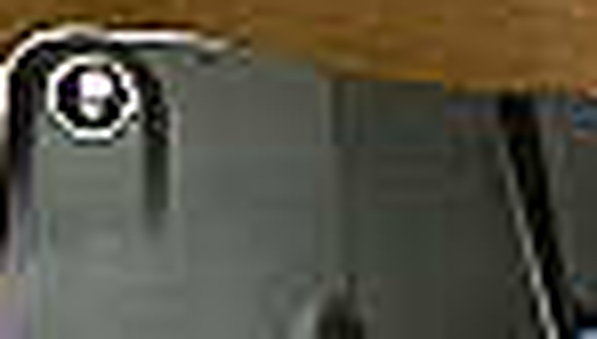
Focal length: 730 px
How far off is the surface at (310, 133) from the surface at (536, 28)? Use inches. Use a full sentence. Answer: In the real scene, the surface at (536, 28) and the surface at (310, 133) are separated by 18.0 inches, point to point.
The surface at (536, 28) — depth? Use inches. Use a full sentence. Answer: Looking through the camera, the surface at (536, 28) is about 34.4 inches away.
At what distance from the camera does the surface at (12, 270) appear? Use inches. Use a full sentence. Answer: The range from the camera to the surface at (12, 270) is 17.6 inches.
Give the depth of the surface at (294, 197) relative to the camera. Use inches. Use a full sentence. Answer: The camera's distance to the surface at (294, 197) comes out to 20.4 inches.
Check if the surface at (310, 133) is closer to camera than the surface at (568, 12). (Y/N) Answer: Y
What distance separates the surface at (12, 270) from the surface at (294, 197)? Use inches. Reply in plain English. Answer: Straight-line distance, the surface at (12, 270) to the surface at (294, 197): 7.3 inches.
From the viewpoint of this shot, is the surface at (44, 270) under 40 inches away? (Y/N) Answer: Y
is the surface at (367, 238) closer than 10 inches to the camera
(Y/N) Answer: N
